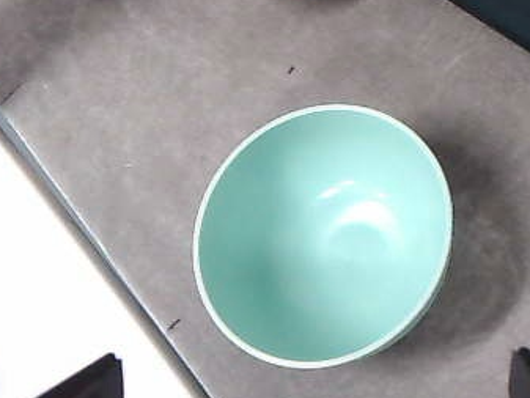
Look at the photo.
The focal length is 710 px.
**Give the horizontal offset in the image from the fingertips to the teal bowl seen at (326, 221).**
0.5 cm right

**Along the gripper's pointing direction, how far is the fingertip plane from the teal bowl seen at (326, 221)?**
About 23.2 cm

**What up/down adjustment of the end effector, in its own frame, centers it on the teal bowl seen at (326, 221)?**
6.8 cm down

